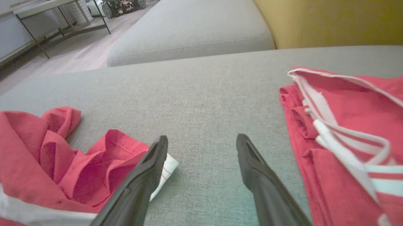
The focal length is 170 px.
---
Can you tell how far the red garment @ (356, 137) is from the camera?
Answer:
It's 12.5 cm away.
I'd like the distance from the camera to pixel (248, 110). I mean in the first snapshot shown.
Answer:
It's 20.5 cm away.
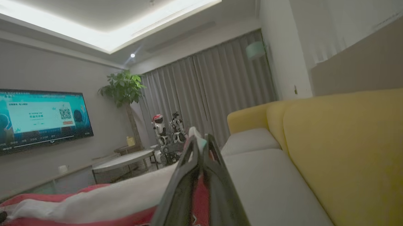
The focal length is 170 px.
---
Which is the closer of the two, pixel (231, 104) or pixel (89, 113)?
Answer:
That would be pixel (89, 113).
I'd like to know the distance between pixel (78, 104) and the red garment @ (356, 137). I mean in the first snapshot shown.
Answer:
roughly 36.0 cm
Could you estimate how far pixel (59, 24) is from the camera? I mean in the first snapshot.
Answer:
Looks like 228.1 cm.
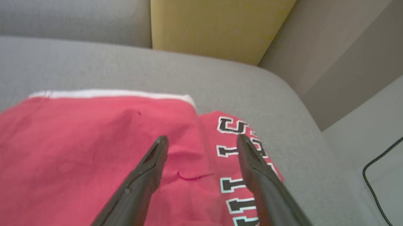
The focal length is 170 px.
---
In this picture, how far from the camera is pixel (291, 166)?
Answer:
The depth is 20.3 cm.
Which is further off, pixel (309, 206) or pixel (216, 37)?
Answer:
Pixel (216, 37) is further.
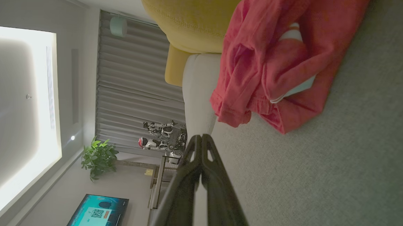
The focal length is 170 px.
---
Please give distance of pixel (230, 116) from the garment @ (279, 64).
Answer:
It's about 7.2 cm.
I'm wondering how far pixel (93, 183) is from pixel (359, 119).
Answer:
Best guess: 388.7 cm.
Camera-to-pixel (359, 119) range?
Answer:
Looks like 12.4 cm.
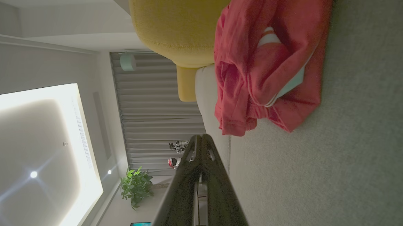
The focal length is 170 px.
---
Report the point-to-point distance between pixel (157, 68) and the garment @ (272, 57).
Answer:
Just about 385.9 cm.
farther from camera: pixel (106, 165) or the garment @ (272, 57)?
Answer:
Pixel (106, 165) sits farther back.
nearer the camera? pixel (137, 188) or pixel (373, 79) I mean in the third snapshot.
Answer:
Pixel (137, 188) is closer.
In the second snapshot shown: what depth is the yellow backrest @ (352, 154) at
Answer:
Somewhere near 37.7 cm.
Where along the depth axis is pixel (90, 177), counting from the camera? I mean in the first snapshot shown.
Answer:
I'd estimate 15.2 cm.
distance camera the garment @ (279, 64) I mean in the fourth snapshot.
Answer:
That's 13.8 cm.
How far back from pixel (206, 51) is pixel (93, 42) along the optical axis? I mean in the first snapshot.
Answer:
Around 140.8 cm, I think.
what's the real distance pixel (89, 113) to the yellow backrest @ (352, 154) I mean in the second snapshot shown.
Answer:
Close to 324.5 cm.
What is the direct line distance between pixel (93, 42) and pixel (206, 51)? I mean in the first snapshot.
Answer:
Looks like 195.0 cm.
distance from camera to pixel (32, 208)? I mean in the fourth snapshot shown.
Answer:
Around 237.8 cm.
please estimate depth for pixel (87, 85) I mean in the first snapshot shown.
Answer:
Looks like 34.3 cm.
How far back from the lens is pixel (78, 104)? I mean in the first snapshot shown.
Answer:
I'd estimate 28.3 cm.
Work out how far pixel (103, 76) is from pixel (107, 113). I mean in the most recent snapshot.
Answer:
The distance is about 81.0 cm.
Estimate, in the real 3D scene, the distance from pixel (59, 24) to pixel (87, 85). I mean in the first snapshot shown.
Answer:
Close to 279.7 cm.
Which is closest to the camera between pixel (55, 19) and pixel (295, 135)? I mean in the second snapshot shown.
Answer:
Pixel (295, 135) is the nearer one.
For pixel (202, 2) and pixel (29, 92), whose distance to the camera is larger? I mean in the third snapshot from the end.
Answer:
The farther one is pixel (202, 2).
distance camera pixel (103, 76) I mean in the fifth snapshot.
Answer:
Around 368.2 cm.
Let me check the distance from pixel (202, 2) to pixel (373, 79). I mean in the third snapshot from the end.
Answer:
The distance is about 41.5 cm.
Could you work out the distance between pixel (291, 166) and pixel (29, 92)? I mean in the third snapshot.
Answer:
About 30.6 cm, straight-line.
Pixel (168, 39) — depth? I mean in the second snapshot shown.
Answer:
Pixel (168, 39) sits about 362.1 cm away.
